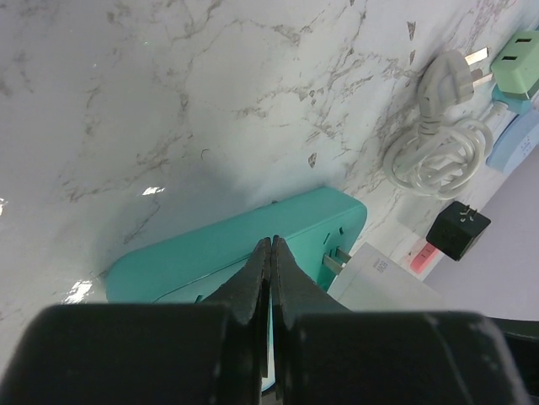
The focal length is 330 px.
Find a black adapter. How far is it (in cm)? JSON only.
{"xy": [459, 225], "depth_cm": 48.7}
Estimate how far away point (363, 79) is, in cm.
18.2
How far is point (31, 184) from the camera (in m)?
0.100
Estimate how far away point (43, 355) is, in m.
0.031
